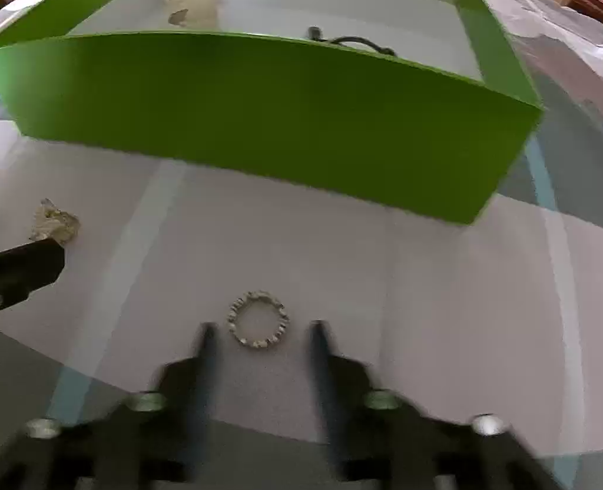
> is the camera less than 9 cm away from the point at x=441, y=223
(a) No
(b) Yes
a
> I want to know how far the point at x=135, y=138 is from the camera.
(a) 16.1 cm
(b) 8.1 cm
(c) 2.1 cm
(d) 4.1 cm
a
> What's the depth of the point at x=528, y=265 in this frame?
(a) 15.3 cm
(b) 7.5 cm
a
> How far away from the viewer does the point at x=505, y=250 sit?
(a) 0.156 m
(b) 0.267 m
a
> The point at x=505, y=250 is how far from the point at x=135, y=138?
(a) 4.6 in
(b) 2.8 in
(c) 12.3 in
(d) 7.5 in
d
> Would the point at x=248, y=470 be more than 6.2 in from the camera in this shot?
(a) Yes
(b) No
b
